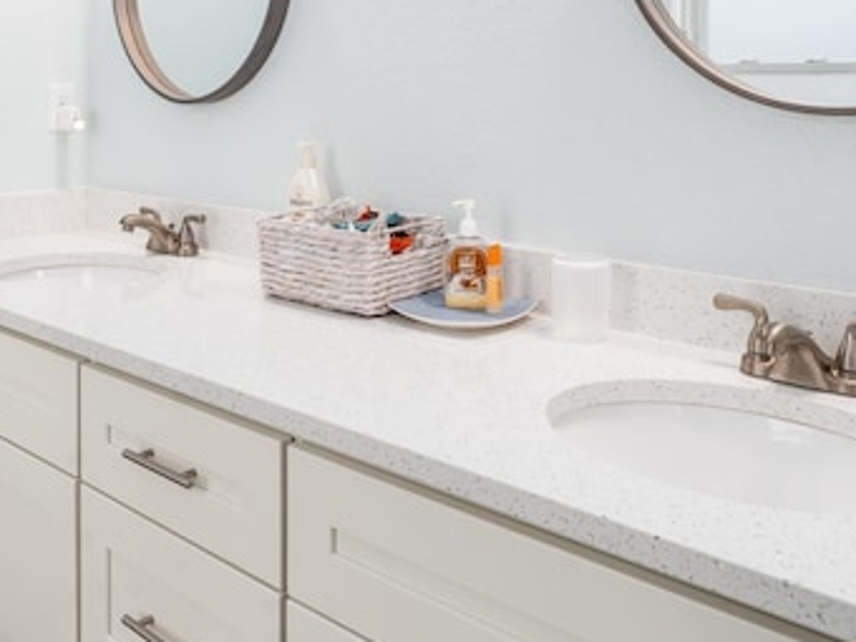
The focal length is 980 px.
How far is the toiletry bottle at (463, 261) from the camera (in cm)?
146.7
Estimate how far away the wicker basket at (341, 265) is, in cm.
153.3
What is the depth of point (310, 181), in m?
1.750
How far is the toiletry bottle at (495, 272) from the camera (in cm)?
146.0
